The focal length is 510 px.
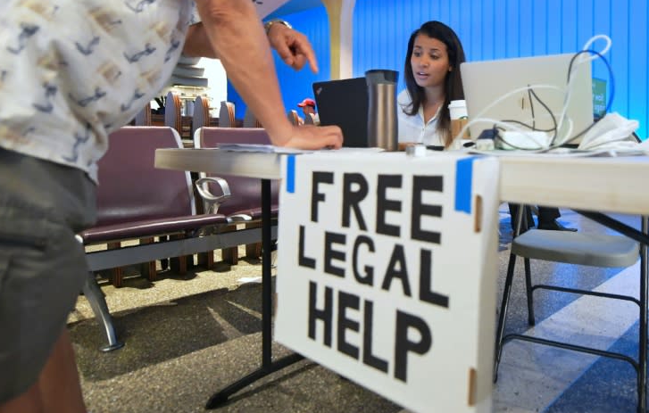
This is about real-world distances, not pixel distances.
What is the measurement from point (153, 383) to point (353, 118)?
101cm

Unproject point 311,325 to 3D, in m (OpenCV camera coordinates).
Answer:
(-0.02, 0.20, 0.85)

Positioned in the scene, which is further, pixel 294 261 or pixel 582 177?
pixel 294 261

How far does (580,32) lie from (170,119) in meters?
4.58

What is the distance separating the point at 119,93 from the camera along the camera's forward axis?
2.35 ft

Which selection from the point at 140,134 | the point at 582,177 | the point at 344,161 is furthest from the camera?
the point at 140,134

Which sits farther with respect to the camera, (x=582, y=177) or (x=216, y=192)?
(x=216, y=192)

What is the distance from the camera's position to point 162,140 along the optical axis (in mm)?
2425

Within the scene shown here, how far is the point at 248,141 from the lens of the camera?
2781 millimetres

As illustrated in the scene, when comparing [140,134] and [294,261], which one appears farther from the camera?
[140,134]

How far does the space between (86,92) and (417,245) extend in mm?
486

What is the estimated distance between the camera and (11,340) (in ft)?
2.06

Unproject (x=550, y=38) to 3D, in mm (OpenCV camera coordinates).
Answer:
(2640, -1962, 6043)

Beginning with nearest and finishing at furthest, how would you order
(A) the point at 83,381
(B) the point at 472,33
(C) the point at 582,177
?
1. (C) the point at 582,177
2. (A) the point at 83,381
3. (B) the point at 472,33

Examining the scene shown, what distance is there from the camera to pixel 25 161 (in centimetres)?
62

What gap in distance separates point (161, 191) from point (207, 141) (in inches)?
14.8

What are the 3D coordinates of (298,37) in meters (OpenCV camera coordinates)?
(-0.06, -0.41, 1.23)

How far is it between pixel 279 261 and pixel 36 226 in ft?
1.30

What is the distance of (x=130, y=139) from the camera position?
7.67 feet

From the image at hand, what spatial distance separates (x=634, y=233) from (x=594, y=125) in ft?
0.77

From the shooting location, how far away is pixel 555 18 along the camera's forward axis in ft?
19.6

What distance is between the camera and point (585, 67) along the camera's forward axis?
4.04 ft

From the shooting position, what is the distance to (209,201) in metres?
2.46
